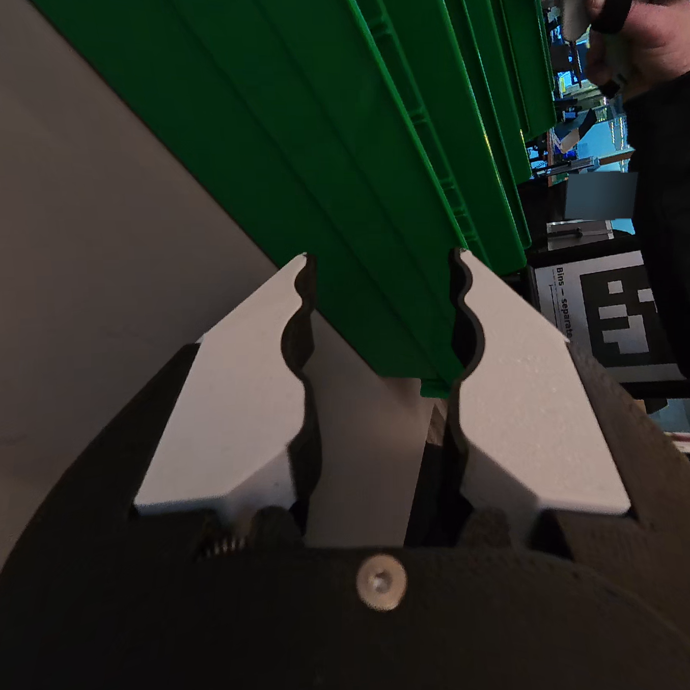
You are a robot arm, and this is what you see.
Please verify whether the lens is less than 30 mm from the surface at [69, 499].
nope
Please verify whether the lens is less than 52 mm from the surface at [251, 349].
nope
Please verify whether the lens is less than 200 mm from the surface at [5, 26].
yep
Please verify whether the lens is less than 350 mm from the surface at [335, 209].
yep
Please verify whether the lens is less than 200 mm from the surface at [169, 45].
yep
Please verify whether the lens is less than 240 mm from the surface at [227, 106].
yep
